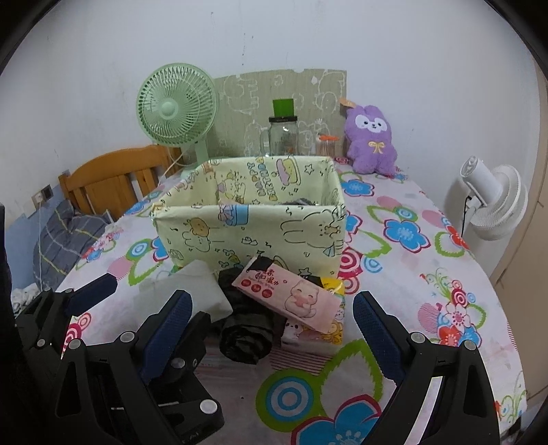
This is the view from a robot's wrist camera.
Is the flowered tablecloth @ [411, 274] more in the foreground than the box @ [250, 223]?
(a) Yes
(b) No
b

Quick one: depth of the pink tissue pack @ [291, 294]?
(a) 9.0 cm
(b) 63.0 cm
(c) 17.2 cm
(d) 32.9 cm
c

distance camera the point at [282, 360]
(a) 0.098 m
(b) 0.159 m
b

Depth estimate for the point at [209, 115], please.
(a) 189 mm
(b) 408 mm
b

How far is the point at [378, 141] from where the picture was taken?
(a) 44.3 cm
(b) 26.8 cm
a

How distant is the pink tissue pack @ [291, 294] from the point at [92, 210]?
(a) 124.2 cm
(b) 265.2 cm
a

